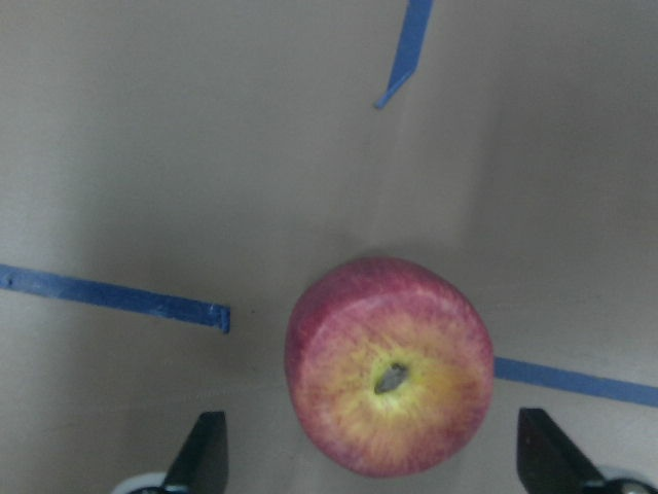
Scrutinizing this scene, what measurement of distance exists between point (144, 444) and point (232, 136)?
0.138m

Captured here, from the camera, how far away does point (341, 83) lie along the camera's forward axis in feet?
0.638

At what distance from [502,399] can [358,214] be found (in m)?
0.110

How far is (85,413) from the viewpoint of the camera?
204 mm

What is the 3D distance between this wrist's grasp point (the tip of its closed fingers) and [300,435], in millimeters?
67

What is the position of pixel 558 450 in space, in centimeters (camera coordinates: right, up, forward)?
(5.6, -5.0, 11.8)

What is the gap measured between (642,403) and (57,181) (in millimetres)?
281

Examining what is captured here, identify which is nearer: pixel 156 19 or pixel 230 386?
pixel 156 19

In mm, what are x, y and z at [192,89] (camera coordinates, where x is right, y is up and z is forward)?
(-55, 63, 189)

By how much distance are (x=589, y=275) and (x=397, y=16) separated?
0.142 metres

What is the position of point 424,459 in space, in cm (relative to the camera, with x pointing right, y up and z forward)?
(2.9, -6.7, 15.2)

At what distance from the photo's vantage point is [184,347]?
204 mm

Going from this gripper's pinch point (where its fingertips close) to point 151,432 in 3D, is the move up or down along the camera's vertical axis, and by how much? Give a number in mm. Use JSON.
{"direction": "down", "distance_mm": 23}

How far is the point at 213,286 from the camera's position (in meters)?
0.201

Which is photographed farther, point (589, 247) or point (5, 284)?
point (589, 247)

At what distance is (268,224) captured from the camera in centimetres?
20.0

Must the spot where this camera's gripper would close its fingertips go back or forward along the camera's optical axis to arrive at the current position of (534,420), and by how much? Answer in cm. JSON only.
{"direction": "back", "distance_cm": 2.6}

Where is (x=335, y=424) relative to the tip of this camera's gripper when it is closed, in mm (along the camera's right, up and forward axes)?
(-11, 3, -12)

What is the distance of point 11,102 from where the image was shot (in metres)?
0.184

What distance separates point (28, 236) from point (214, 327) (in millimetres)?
83

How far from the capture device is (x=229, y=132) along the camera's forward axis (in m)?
0.193

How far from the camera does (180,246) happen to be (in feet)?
0.648

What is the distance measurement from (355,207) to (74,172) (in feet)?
0.373

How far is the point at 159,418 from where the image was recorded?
207 millimetres
